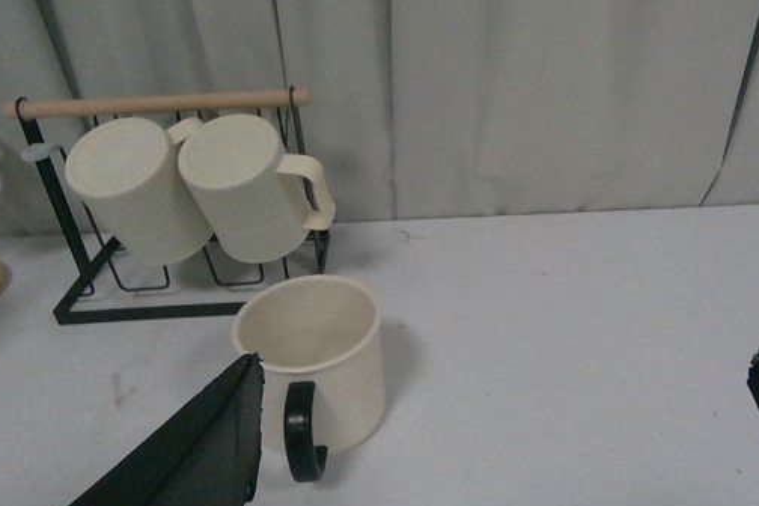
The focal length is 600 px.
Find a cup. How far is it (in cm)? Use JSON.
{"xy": [310, 327], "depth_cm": 43.9}
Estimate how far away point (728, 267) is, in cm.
56.8
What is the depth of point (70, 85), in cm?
54.6
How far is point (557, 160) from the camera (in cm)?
61.3
